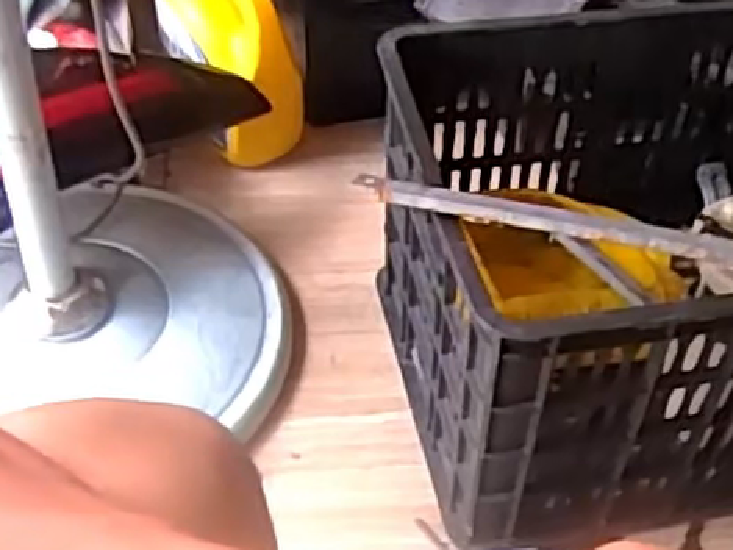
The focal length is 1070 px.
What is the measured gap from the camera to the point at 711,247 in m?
0.643

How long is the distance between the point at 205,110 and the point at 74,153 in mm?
126

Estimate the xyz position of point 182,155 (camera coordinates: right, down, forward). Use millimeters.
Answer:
(-195, -127, 1152)

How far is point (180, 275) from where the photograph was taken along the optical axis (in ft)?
3.270

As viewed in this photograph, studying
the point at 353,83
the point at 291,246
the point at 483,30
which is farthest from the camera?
the point at 353,83

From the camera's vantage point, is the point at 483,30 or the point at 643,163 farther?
the point at 643,163

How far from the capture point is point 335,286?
1054 millimetres

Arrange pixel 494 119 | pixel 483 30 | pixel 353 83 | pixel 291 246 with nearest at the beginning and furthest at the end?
pixel 483 30
pixel 494 119
pixel 291 246
pixel 353 83

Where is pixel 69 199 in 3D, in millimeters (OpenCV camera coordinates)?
(-293, -75, 1075)

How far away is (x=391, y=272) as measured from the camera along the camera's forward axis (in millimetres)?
987

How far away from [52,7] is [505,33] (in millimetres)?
476

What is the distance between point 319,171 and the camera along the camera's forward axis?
1.159 meters

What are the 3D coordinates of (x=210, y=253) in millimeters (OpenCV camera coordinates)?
(-147, -20, 1018)

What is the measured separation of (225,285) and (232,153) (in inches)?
8.44

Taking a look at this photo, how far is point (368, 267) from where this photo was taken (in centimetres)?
106.4

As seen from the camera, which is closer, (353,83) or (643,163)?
(643,163)

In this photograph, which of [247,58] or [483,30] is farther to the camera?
[247,58]

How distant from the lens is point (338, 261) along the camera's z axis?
1.064m

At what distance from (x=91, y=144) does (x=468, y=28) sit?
0.336 m

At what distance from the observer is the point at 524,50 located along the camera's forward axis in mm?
886

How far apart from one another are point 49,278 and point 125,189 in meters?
0.202

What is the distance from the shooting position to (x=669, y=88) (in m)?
0.975

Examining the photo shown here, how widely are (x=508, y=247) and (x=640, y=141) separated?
0.531 feet
